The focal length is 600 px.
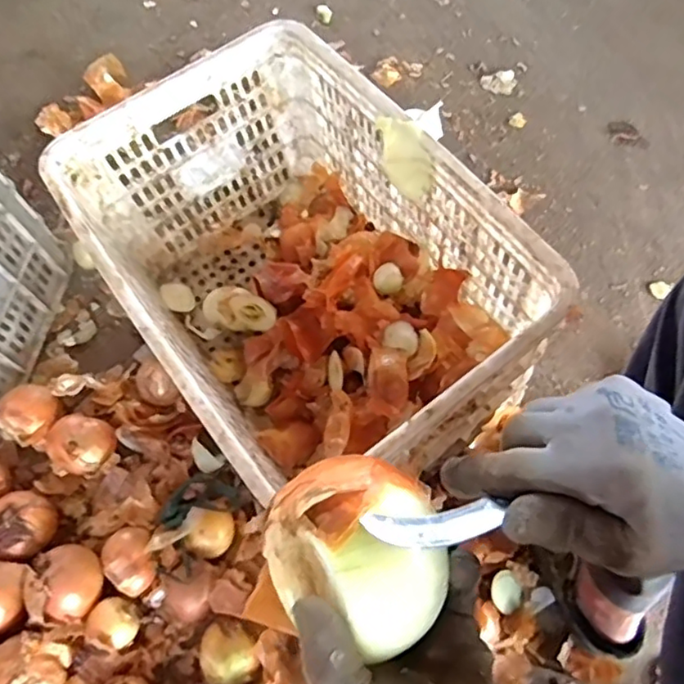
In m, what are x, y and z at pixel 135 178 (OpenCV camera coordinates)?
(-0.262, -0.208, 0.777)

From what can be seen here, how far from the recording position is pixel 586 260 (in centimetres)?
87.8

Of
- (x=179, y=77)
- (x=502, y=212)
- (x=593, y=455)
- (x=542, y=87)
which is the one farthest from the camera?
(x=542, y=87)

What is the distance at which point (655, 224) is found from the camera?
0.870m

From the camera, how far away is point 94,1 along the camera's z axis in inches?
46.30

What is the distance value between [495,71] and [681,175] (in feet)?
1.212

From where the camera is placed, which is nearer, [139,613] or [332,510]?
[332,510]

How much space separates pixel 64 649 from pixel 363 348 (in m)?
0.469

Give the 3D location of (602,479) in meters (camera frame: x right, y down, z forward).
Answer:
(0.117, 0.062, 0.267)

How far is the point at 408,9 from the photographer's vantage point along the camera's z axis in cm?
110.9

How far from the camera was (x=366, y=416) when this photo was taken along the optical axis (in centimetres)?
69.0

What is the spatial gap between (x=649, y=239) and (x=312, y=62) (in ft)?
1.792

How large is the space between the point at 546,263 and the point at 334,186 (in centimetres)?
43.5

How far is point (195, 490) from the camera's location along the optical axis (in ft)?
2.523

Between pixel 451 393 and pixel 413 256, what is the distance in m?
0.313

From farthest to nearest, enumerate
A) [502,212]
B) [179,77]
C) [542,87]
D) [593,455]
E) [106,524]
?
[542,87] → [106,524] → [179,77] → [502,212] → [593,455]

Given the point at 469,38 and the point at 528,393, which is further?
the point at 469,38

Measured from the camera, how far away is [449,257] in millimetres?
752

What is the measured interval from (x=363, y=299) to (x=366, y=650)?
1.773ft

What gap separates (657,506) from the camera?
263 mm

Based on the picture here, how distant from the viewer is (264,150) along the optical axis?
877mm

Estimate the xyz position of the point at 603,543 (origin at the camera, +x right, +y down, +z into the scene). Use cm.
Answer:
(11.9, 9.1, 27.0)

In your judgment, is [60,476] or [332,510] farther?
[60,476]
